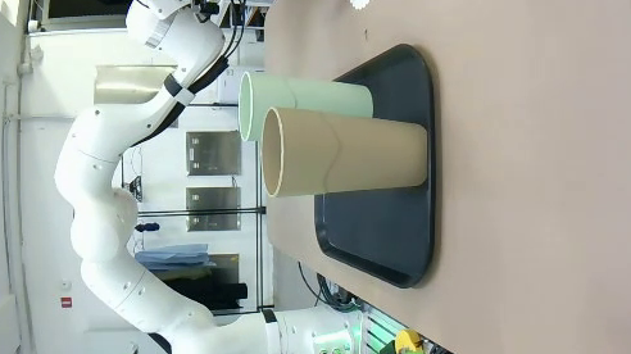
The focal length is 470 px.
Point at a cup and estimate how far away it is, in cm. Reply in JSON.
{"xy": [264, 90], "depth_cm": 51.6}
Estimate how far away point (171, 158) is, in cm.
448.1
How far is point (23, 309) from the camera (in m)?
4.087
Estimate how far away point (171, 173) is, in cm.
447.5
